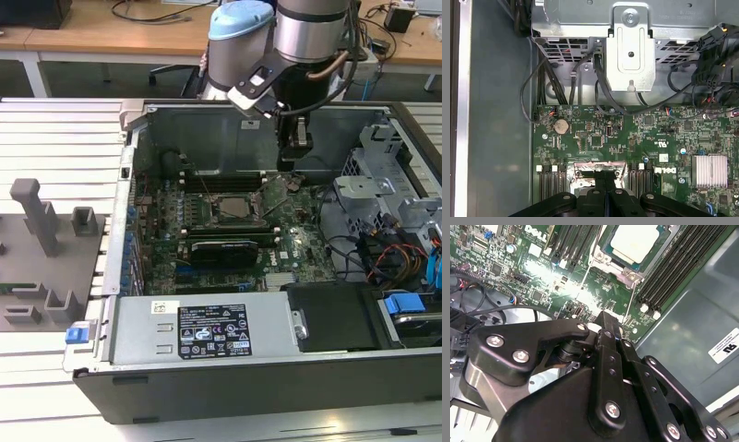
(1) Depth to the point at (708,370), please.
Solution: 0.151 meters.
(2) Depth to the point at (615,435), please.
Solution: 0.060 meters.
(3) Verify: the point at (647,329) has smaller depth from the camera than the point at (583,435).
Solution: No.
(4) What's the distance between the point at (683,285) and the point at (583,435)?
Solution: 0.232 meters.
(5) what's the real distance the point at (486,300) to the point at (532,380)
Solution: 0.133 meters.
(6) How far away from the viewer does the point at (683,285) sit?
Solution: 0.231 meters.
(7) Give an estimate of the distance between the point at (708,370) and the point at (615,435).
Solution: 0.127 meters.
